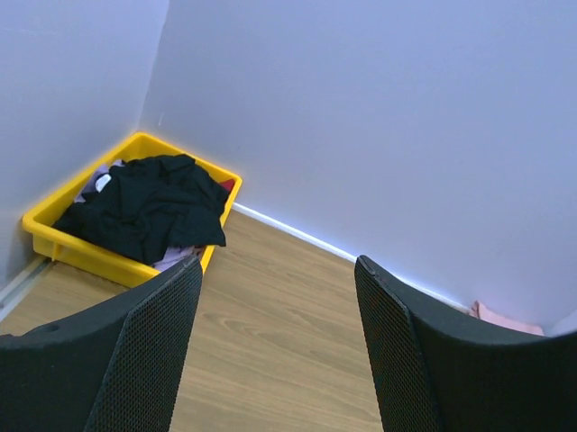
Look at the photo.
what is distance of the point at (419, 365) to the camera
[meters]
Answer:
Roughly 0.077 m
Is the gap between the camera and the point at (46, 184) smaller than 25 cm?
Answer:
No
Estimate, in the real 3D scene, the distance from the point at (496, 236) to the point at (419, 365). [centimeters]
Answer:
Roughly 89.7 cm
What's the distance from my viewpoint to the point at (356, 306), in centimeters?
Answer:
Roughly 73.7 cm
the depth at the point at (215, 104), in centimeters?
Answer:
Roughly 73.6 cm
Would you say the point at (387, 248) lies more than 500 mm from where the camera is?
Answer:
Yes
